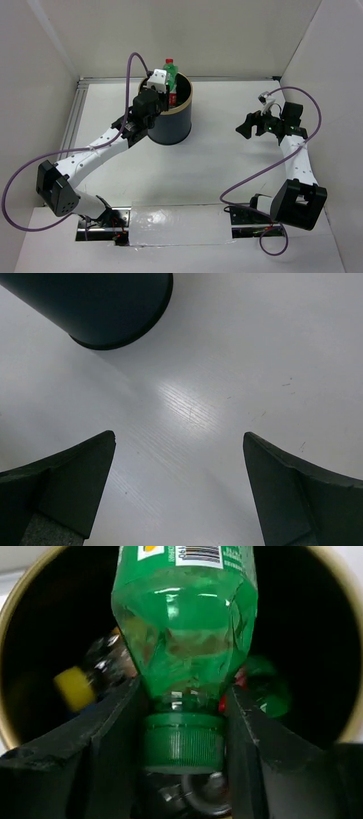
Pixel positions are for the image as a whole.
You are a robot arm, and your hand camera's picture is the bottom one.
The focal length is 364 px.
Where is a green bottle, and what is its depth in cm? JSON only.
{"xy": [185, 600], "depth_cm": 12.2}
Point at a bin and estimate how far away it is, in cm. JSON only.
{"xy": [3, 655], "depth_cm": 20.7}
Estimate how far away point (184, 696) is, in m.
0.12
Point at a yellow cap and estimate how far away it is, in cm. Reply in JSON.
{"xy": [74, 686], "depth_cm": 27.6}
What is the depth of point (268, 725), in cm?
9.2
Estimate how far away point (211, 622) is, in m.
0.12
